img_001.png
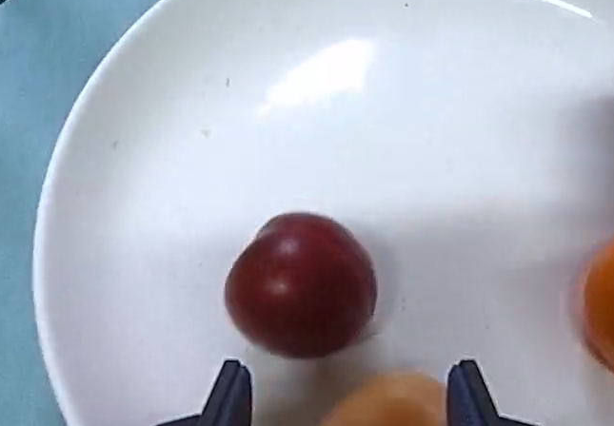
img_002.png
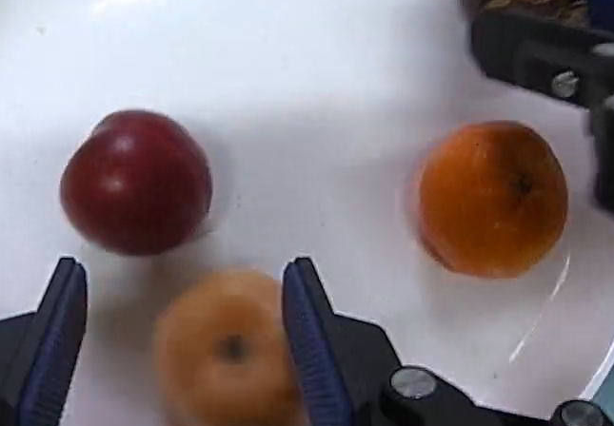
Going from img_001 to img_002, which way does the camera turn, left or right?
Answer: right
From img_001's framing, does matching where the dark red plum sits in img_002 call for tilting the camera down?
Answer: yes
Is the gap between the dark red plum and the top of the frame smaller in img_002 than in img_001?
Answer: yes
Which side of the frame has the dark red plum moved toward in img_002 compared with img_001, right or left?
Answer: left
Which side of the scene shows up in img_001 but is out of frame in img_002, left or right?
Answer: left
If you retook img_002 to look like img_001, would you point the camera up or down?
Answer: up
